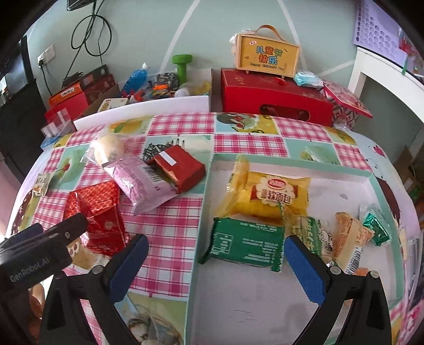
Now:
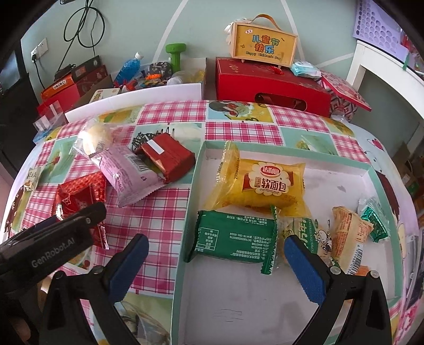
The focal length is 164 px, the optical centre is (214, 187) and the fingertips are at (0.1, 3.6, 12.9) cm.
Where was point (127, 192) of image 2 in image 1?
[142, 201]
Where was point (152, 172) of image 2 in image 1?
[165, 182]
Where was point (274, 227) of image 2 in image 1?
[282, 234]
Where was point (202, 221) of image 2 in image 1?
[218, 227]
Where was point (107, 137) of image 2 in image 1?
[119, 148]
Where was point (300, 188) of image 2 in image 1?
[304, 201]
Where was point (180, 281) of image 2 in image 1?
[193, 284]
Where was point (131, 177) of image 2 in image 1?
[146, 187]
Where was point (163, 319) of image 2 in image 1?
[176, 321]
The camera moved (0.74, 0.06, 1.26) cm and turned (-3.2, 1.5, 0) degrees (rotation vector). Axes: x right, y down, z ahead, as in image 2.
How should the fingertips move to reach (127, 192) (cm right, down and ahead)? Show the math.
Same point in image 1: (142, 201)
Lens distortion: too large to triangulate
Estimated depth ≈ 15.3 cm
Right of the camera ≈ -9.1 cm
Down from the camera ≈ 0.5 cm
Offset = (right, down, depth) - fingertips = (-9.1, 0.5, 15.3) - (0.1, 3.6, 12.9) = (-9.2, -3.1, 2.4) cm
Between the fingers? no
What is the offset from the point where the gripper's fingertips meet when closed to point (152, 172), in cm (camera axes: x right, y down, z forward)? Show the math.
Same point in image 1: (165, 182)
Lens distortion: small
Corrected for the turn = (165, 182) rotated by (3.2, -1.5, 0) degrees = (160, 173)
Shift in x = 160 - 152 = 8 px, too small to triangulate
Estimated depth ≈ 17.8 cm
Right of the camera ≈ -7.1 cm
Down from the camera ≈ -1.7 cm
Offset = (right, down, depth) - fingertips = (-7.1, -1.7, 17.8) - (0.1, 3.6, 12.9) = (-7.2, -5.3, 4.9) cm
Between the fingers? no
